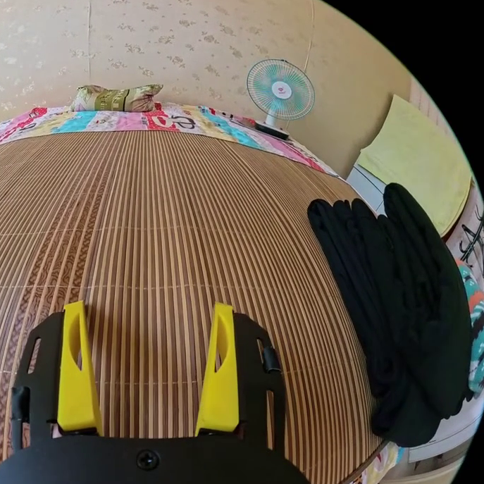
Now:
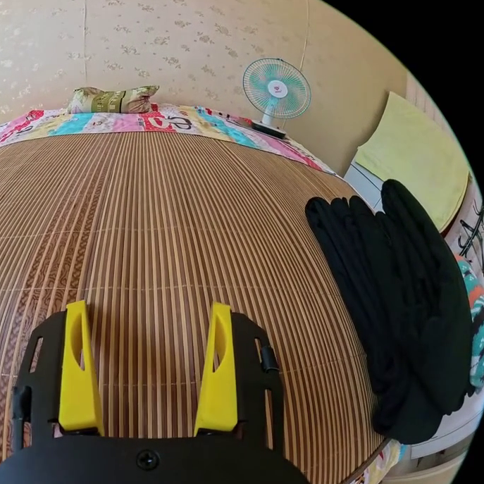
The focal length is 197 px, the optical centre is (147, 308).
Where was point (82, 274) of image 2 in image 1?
[85, 272]
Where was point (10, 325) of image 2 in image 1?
[12, 322]
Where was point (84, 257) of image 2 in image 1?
[87, 255]
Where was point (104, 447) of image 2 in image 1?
on the gripper
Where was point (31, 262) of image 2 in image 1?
[34, 259]
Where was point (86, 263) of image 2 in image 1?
[89, 261]
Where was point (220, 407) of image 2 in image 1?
[222, 408]
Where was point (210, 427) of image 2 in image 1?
[211, 427]
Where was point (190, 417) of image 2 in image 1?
[191, 417]
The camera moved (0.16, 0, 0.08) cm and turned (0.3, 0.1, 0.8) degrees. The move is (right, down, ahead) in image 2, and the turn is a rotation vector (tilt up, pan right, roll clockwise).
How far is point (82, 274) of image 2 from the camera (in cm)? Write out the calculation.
Same point in image 1: (85, 272)
Lens distortion: small
With the camera's turn undone = (85, 272) rotated by (-0.3, -0.1, -0.8) degrees = (84, 274)
Shift in x = 84 - 82 = 2 px, too small to triangulate
Depth: about 16.8 cm
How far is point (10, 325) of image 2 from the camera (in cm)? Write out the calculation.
Same point in image 1: (12, 322)
Lens distortion: too large to triangulate
Depth: about 14.2 cm
